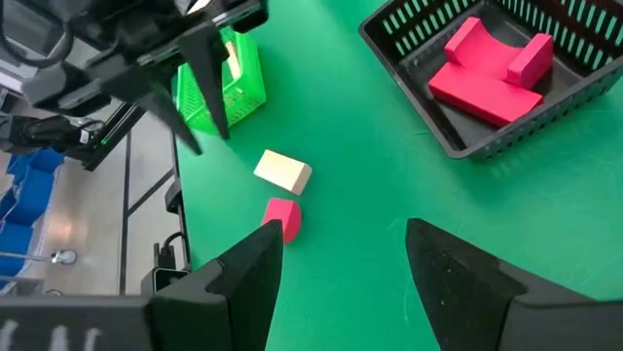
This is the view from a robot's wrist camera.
Input: sideways offset the tan block at 282,171 vs gripper
Output: left 40 mm
Input: Along the gripper's pointing direction, how far is the fingertip plane from the tan block at 282,171?
Output: roughly 198 mm
